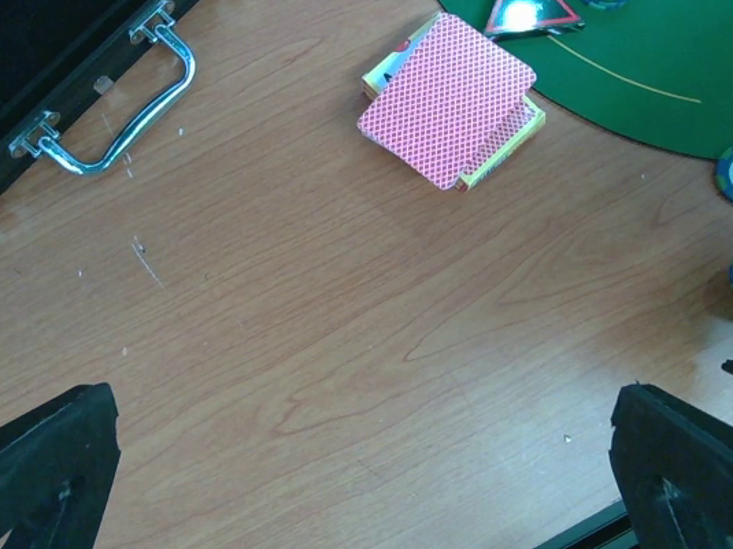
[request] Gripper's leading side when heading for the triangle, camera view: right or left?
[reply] right
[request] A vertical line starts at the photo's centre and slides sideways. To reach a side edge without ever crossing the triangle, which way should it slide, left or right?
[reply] left
